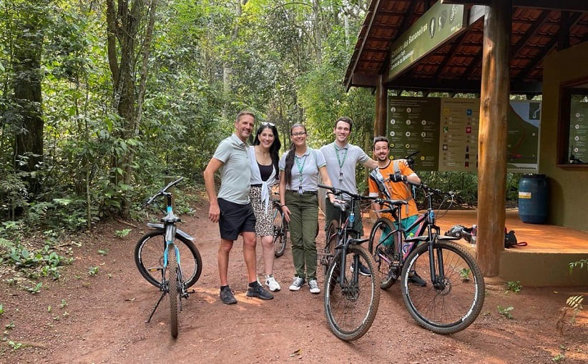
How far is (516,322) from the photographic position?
3957 millimetres

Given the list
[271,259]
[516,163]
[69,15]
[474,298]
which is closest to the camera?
[474,298]

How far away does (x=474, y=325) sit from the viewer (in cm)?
381

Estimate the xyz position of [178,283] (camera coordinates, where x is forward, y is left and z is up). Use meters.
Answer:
(4.11, 1.13, -1.00)

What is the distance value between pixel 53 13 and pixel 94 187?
2.71 m

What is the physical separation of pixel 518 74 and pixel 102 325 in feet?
31.3

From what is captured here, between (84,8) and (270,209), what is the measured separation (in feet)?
20.7

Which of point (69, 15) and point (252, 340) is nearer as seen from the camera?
point (252, 340)

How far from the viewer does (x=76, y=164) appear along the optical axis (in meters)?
6.62

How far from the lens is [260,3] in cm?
1958

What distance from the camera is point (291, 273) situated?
5527mm

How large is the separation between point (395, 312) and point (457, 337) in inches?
26.7

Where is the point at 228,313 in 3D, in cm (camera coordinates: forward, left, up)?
(409, 64, -129)

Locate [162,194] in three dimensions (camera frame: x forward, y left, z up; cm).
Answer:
(413, 130, -12)

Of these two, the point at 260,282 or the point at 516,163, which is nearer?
the point at 260,282

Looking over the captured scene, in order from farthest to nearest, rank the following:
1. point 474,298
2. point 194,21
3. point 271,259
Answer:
1. point 194,21
2. point 271,259
3. point 474,298

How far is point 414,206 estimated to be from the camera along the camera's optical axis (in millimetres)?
4711

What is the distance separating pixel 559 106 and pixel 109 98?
26.5ft

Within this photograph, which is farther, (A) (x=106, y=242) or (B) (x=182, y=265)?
(A) (x=106, y=242)

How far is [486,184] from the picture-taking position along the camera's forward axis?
188 inches

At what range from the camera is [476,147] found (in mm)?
9359

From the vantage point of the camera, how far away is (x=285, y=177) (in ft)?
15.0

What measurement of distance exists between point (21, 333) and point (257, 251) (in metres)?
3.86
